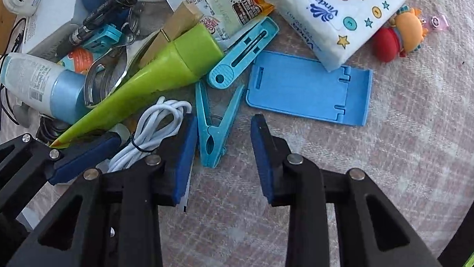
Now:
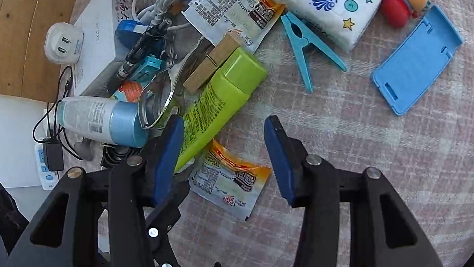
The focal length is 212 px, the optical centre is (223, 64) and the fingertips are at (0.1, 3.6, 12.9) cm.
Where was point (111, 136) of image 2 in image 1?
[50, 108]
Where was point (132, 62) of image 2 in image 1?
[89, 28]
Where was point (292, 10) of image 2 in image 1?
[283, 11]
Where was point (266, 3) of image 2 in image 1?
out of view
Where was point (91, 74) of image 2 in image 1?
[43, 32]
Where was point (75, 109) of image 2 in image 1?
[18, 67]
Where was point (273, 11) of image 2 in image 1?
[260, 9]
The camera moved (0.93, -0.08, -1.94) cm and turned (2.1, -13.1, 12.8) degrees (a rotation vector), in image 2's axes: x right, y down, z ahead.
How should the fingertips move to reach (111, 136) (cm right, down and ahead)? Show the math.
In image 1: (50, 108)
Lens distortion: too large to triangulate
Depth by eye ~ 16.8 cm
Right of the camera ~ -10.4 cm
Down from the camera ~ 6.7 cm
From the fingertips = (right, down, depth) - fingertips = (-10.4, 6.7, 16.8) - (0.1, 3.6, 12.9) = (-10.5, 3.1, 3.9) cm
Between the fingers? no
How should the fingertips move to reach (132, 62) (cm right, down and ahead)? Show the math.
In image 1: (89, 28)
Lens distortion: too large to triangulate
Depth by eye ~ 17.2 cm
Right of the camera ~ -7.9 cm
Down from the camera ~ -0.1 cm
From the fingertips = (right, down, depth) - fingertips = (-7.9, -0.1, 17.2) - (0.1, 3.6, 12.9) = (-8.0, -3.7, 4.3) cm
Between the fingers? no
